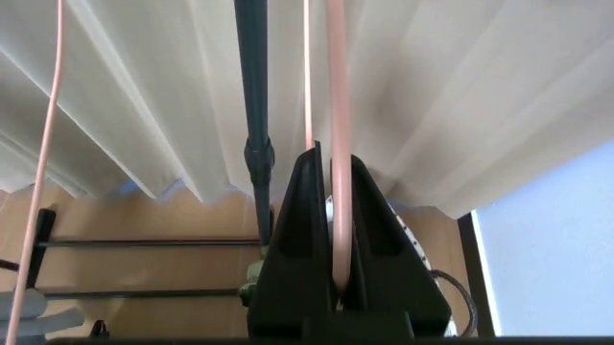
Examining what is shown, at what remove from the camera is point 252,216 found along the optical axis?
1.067 m

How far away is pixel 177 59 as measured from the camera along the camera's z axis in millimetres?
550

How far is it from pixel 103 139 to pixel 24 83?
0.181 meters

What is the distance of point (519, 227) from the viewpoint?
88.3 cm

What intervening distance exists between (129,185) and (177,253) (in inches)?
11.08

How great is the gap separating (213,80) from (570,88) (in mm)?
696

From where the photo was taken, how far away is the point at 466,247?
3.601 feet

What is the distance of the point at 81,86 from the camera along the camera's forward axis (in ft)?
1.863

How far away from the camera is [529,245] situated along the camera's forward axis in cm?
85.3

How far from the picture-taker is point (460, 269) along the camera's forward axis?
43.32 inches

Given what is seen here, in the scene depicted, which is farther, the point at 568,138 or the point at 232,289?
the point at 232,289

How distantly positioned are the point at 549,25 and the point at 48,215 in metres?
1.359

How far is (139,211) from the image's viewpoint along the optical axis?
1.019 metres

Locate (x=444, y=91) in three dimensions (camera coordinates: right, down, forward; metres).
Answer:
(0.301, -0.179, 0.668)

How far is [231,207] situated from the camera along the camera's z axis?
1063mm

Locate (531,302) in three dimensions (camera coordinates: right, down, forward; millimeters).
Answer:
(619, 349, 840)

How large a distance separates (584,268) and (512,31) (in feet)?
1.862

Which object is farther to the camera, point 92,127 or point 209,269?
point 209,269

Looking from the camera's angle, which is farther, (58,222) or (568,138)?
(58,222)

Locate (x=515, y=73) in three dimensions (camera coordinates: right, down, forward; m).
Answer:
(0.407, -0.195, 0.595)

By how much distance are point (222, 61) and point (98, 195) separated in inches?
29.51
